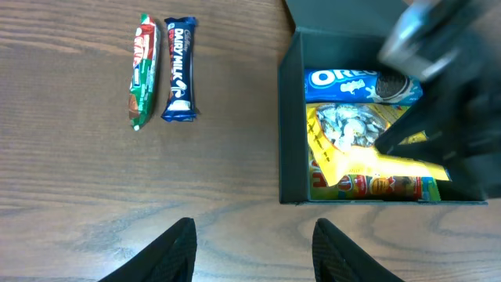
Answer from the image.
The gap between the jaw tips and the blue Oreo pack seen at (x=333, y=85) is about 250 mm.
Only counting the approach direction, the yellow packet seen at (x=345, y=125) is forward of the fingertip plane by 189 mm.
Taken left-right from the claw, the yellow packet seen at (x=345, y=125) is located 103 mm right.
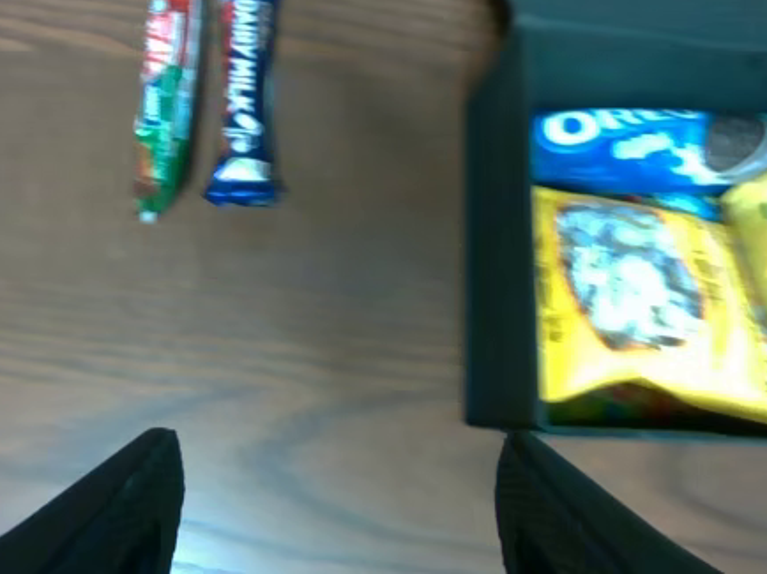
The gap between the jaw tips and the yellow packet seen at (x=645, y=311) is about 212 mm.
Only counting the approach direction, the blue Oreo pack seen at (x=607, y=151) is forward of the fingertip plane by 216 mm.
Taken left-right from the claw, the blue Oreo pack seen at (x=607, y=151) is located 140 mm right.
